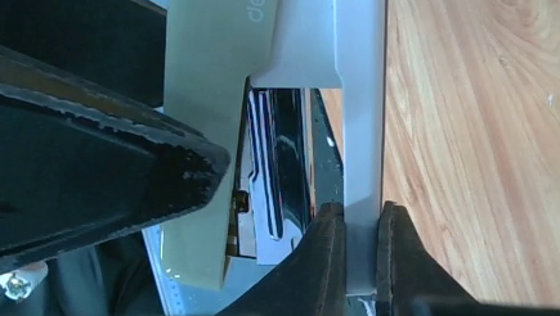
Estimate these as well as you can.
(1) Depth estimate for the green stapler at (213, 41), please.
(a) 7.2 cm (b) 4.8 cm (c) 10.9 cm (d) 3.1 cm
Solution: c
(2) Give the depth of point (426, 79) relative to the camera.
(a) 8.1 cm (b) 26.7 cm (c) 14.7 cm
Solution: b
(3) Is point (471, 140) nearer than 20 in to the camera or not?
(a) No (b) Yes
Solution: b
